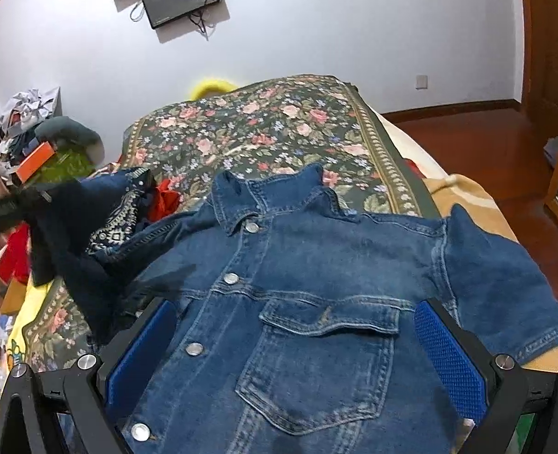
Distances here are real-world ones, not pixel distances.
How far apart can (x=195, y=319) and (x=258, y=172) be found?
0.29 metres

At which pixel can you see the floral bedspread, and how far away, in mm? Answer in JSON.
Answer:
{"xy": [265, 125], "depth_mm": 663}

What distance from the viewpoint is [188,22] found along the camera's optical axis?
1185 millimetres

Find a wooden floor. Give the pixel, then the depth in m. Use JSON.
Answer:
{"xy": [477, 134], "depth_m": 1.367}

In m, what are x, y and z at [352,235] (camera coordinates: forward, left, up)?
(0.348, -0.092, -0.010)

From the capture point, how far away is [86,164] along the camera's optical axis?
1586mm

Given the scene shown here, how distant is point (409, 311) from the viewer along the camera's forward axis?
0.831 ft

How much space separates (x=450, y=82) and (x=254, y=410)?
2017mm

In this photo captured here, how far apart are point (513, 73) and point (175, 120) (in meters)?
2.23

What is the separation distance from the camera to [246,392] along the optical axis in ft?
0.63

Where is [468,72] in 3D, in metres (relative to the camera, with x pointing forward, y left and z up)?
(1.369, -1.253, 1.038)

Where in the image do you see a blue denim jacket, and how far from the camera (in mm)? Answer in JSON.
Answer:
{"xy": [311, 314], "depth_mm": 267}

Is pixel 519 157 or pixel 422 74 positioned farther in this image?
pixel 422 74

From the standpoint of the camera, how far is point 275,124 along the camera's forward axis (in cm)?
65.6

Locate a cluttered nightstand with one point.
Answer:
(35,139)

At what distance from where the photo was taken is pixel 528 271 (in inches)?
9.00

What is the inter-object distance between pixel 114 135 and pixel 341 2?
1.61 meters

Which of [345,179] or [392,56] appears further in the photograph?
[392,56]

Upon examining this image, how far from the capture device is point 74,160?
1465 millimetres

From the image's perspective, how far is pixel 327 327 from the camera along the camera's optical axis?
24.2 cm

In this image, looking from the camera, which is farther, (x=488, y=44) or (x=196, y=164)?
(x=488, y=44)
